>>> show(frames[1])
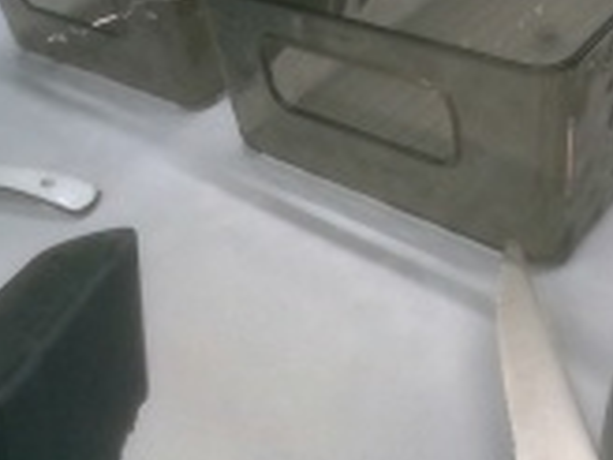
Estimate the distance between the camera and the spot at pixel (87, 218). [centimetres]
Approximately 33.0 centimetres.
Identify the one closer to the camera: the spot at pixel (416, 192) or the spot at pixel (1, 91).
The closer one is the spot at pixel (416, 192).
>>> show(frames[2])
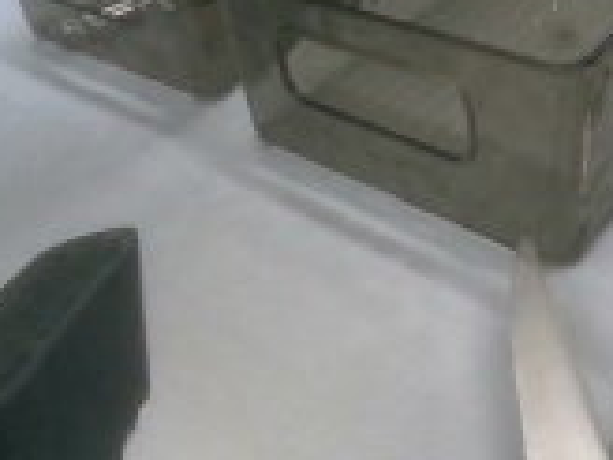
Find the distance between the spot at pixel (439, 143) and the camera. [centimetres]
31.8 centimetres from the camera.
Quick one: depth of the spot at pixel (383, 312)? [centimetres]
Looks like 26.1 centimetres.
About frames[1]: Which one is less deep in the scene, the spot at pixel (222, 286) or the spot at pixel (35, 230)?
That would be the spot at pixel (222, 286).
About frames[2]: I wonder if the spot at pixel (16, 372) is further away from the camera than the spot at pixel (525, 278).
no
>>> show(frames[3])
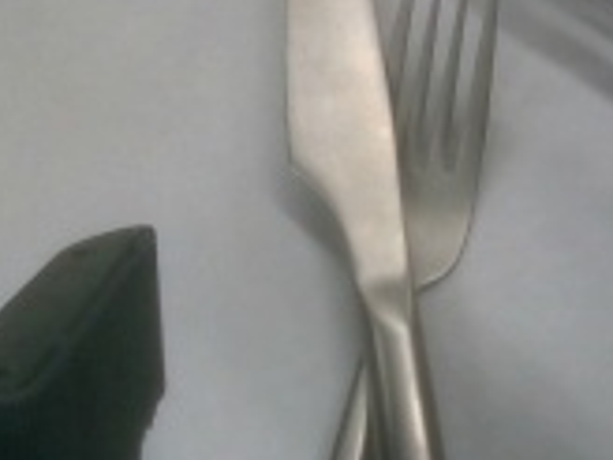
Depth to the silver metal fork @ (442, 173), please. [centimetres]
About 16.6 centimetres from the camera.
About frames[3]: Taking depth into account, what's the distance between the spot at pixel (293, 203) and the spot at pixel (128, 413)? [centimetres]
Straight line: 8.5 centimetres.
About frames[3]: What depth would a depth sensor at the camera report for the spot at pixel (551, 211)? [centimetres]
The camera is 16.1 centimetres from the spot at pixel (551, 211).
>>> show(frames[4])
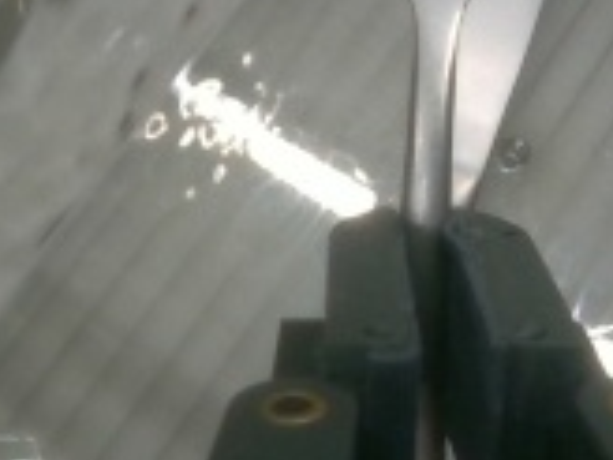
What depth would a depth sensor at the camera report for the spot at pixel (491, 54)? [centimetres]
It's 18.7 centimetres away.
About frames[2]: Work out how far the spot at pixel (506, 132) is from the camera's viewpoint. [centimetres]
Maybe 23.9 centimetres.
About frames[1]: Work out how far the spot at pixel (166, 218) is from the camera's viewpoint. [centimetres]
32.0 centimetres, roughly.
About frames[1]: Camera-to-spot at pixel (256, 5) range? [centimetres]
Somewhere near 27.9 centimetres.
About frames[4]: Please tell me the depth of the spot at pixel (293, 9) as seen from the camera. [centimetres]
It's about 19.5 centimetres away.
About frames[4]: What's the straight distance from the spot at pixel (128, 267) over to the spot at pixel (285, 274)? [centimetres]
About 3.5 centimetres, straight-line.
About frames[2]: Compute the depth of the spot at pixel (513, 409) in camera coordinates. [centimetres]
It's 22.6 centimetres away.
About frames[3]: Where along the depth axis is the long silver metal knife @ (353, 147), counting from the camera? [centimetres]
The long silver metal knife @ (353, 147) sits about 15.6 centimetres away.
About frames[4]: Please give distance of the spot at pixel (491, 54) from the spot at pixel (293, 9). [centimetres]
My estimate is 4.8 centimetres.
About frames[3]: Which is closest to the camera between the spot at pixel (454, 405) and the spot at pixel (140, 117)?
It's the spot at pixel (454, 405).
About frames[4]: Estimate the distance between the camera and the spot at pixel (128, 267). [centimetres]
Roughly 18.2 centimetres.
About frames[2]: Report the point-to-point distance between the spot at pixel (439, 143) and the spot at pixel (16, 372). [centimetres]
Somewhere around 26.7 centimetres.
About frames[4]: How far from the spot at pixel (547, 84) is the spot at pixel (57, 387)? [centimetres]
approx 12.9 centimetres
